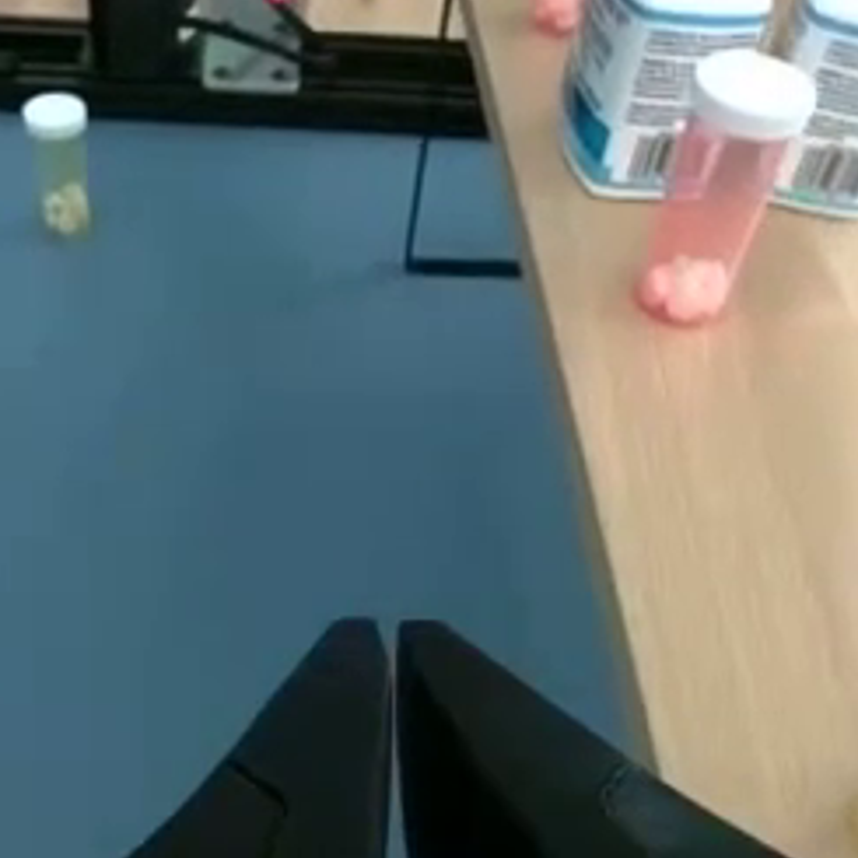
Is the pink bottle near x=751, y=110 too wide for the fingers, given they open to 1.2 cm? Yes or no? yes
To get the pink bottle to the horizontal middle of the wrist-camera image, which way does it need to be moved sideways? left
